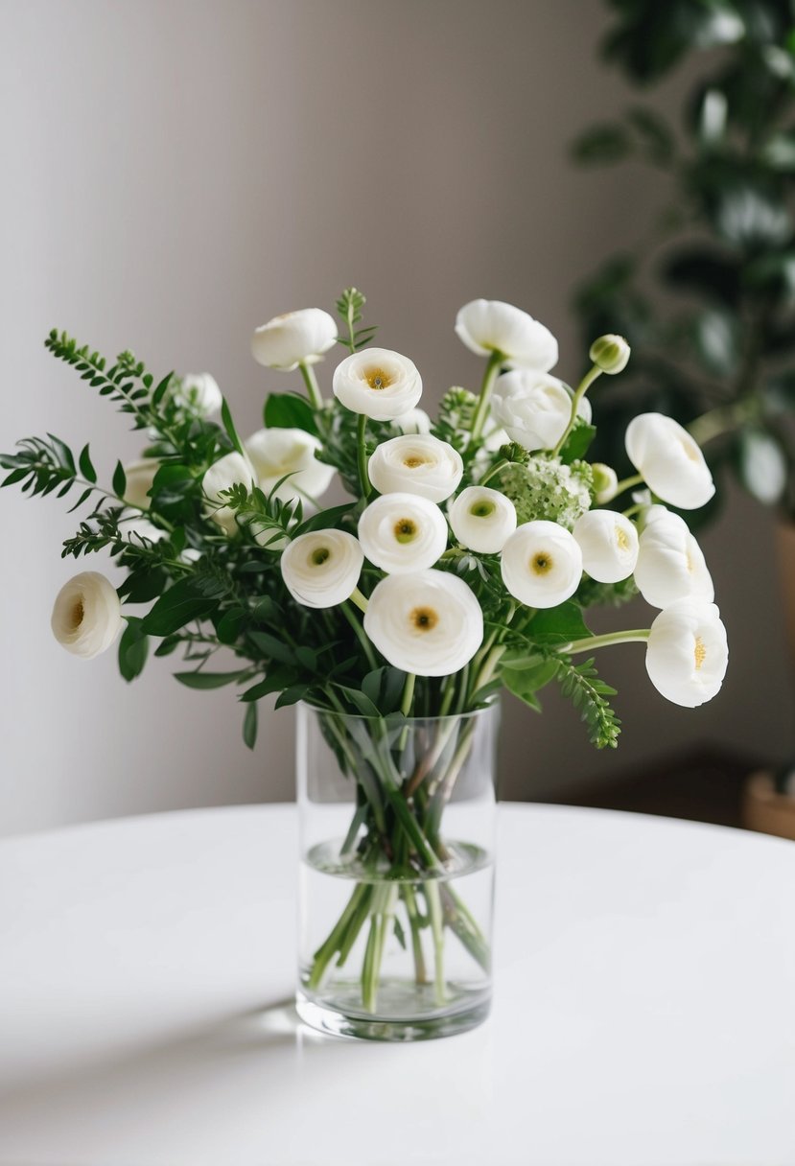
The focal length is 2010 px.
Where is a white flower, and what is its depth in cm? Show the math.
Location: (425, 621)
Edges: (367, 604), (481, 641)
Size in pixels = √((481 - 367)² + (641 - 604)²) = 120 px
True size ≈ 6.8 cm
Distance = focal length · true size / size in pixels = 2010 · 6.8 / 120 = 113.9 cm
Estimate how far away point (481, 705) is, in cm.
129.3
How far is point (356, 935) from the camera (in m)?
1.283
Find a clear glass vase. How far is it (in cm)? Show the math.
Location: (395, 871)
Edges: (393, 1039), (398, 717)
Size in pixels = √((398 - 393)² + (1039 - 717)²) = 322 px
True size ≈ 20.7 cm
Distance = focal length · true size / size in pixels = 2010 · 20.7 / 322 = 129.2 cm
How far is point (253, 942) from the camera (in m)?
1.447
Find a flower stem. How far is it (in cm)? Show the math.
Location: (485, 395)
Edges: (471, 444), (497, 352)
Size in pixels = √((497 - 471)² + (444 - 352)²) = 96 px
True size ≈ 6.2 cm
Distance = focal length · true size / size in pixels = 2010 · 6.2 / 96 = 129.8 cm
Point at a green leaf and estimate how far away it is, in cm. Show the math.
Location: (177, 609)
Edges: (145, 627), (205, 594)
Size in pixels = √((205 - 145)² + (627 - 594)²) = 68 px
True size ≈ 4.2 cm
Distance = focal length · true size / size in pixels = 2010 · 4.2 / 68 = 124.1 cm
